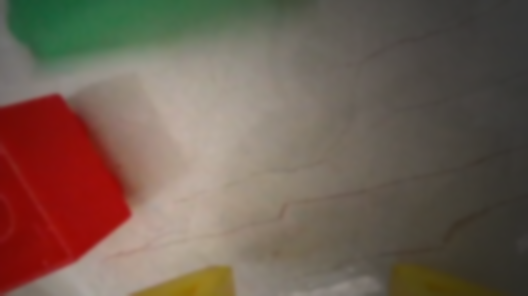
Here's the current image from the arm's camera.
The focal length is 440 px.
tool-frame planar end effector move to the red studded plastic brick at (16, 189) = 5.5 cm to the left, 2.5 cm up
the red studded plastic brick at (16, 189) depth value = 8.1 cm
